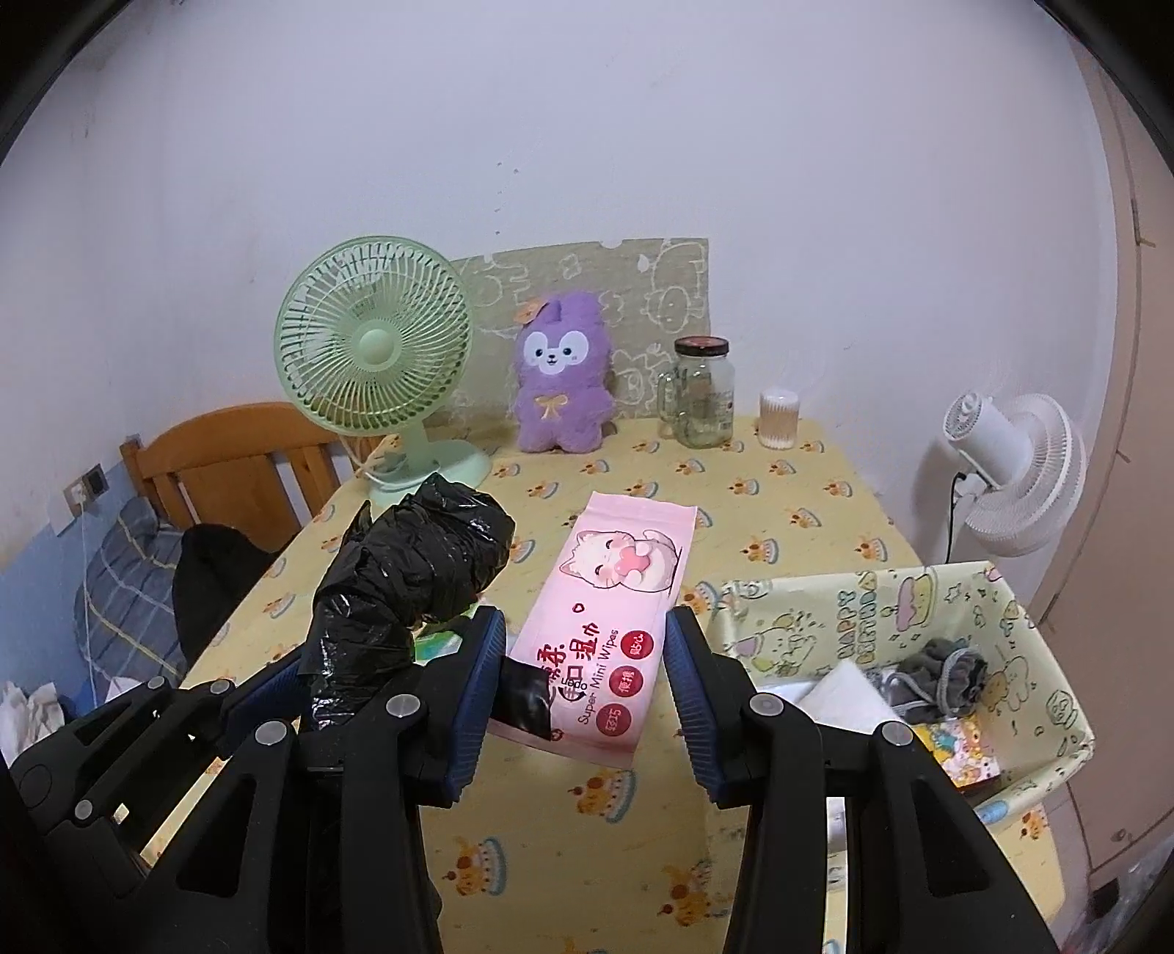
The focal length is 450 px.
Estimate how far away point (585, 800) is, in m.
0.226
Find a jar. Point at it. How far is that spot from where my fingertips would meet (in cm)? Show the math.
Where the fingertips would meet: pixel (587, 630), depth: about 12.9 cm
Jar: pixel (705, 393), depth: about 56.4 cm
Ahead = object depth - fingertip depth = 56.4 - 12.9 = 43.5 cm
Right of the fingertips: about 15.8 cm
Down from the fingertips: about -18.3 cm
Distance = sqrt(ahead^2 + right^2 + down^2) = sqrt(43.5^2 + 15.8^2 + (-18.3)^2) = 49.8 cm
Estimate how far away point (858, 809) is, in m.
0.058
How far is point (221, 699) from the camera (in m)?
0.085
